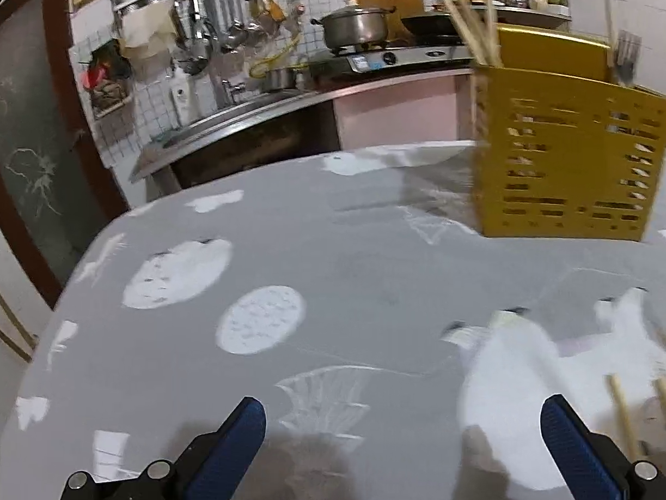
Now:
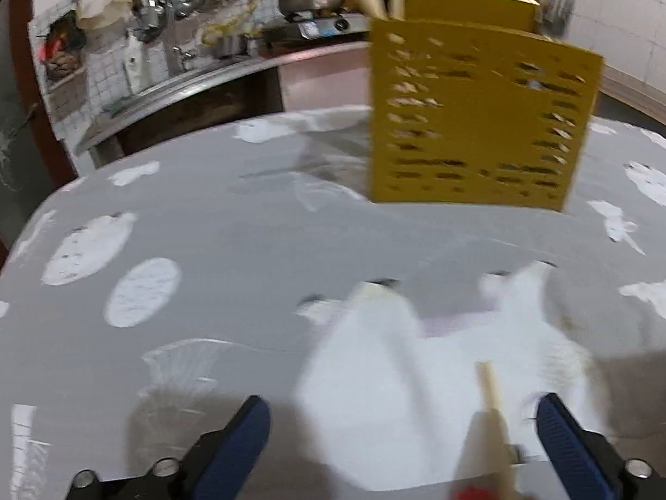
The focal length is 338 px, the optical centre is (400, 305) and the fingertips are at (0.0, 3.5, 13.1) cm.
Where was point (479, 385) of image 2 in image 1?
[610, 394]
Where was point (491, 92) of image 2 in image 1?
[586, 137]
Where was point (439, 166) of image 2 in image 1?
[543, 203]
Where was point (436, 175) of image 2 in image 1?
[541, 212]
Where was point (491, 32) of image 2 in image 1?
[586, 82]
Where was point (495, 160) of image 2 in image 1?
[590, 197]
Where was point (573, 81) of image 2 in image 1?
[651, 126]
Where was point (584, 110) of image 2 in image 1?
[659, 151]
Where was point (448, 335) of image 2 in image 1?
[578, 354]
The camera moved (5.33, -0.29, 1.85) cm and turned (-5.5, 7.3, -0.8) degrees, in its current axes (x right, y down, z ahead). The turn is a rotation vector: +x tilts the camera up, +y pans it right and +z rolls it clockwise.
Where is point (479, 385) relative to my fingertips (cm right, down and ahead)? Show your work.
In image 1: (610, 394)
Lens distortion: too large to triangulate
Estimated depth ≈ 14.5 cm
Right of the camera = (x - centre x) * depth / focal length = (479 - 400) * 14.5 / 338 = 3.4 cm
Down from the camera = (y - centre y) * depth / focal length = (385 - 305) * 14.5 / 338 = 3.4 cm
From the fingertips = (right, down, depth) - fingertips = (3.4, 3.4, 14.5) - (0.0, 3.5, 13.1) = (3.4, -0.1, 1.4) cm
Between the fingers? maybe
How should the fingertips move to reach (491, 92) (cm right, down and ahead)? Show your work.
In image 1: (586, 137)
Lens distortion: too large to triangulate
Estimated depth ≈ 17.0 cm
Right of the camera ≈ 5.5 cm
Down from the camera ≈ -12.9 cm
From the fingertips = (right, down, depth) - fingertips = (5.5, -12.9, 17.0) - (0.0, 3.5, 13.1) = (5.5, -16.4, 3.9) cm
Between the fingers? no
